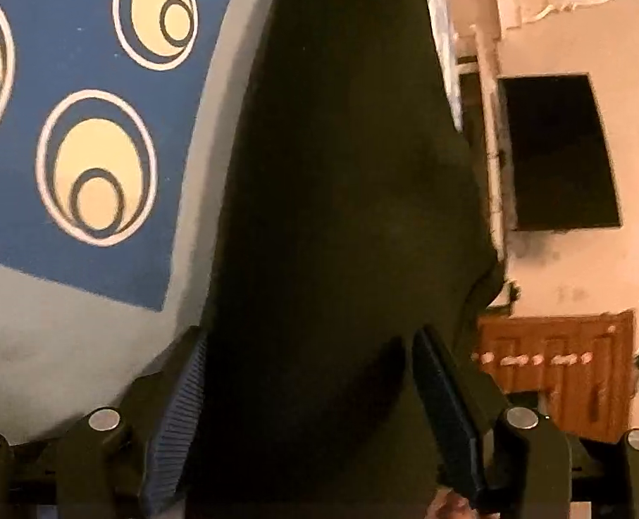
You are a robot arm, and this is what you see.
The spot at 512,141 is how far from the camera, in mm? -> 1882
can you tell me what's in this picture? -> a gripper is over a dark piece of fabric next to a blue and grey cloth with cream oval patterns, with a dark screen on the wall and brown wooden furniture in the background.
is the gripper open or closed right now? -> it's open
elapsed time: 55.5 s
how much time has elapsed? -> 55.5 seconds have elapsed.
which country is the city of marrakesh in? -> marrakesh is in morocco.
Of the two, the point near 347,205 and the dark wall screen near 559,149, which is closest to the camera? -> point near 347,205
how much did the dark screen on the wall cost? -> can't tell from the photo
